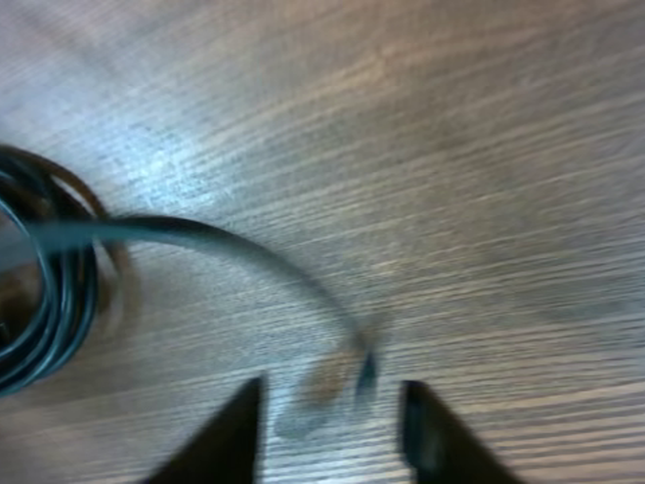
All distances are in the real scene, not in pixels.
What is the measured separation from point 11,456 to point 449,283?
0.266 m

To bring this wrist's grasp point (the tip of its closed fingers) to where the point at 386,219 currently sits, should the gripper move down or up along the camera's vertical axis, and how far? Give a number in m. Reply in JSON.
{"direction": "up", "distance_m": 0.042}

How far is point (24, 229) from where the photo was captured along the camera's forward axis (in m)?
0.192

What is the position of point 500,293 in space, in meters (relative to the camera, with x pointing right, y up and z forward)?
(0.062, -0.018, 0.149)

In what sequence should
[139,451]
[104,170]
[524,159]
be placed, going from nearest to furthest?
[524,159] → [104,170] → [139,451]

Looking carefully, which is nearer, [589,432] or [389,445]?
[589,432]

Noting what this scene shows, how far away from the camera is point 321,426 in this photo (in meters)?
0.186

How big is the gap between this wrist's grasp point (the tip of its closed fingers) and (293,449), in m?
0.115

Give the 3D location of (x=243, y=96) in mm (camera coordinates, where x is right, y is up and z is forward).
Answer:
(-28, 52, 156)

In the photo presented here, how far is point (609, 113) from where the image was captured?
4.93 inches

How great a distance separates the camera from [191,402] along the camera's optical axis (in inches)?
7.99

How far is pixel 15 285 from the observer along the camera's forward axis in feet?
0.707

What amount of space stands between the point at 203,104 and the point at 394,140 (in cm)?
7.2

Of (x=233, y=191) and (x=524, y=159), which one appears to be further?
(x=233, y=191)

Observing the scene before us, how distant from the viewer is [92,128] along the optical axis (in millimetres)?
179

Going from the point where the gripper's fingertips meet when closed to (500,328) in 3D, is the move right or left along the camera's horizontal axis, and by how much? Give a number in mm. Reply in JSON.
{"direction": "right", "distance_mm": 60}

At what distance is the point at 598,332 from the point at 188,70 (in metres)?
0.170

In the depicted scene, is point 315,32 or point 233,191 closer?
point 315,32

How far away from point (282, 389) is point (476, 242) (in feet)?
0.332

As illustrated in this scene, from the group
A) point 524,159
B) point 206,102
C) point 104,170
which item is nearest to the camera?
point 524,159

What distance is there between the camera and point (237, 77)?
6.11 inches

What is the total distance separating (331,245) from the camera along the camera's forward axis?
0.162 m

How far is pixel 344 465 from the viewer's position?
0.616ft

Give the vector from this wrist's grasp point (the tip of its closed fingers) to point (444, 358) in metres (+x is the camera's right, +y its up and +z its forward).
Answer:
(0.042, -0.009, 0.067)

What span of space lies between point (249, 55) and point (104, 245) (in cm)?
10.4

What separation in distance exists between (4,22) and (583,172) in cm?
22.3

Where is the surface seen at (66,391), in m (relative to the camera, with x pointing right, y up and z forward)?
(-0.130, -0.076, 0.225)
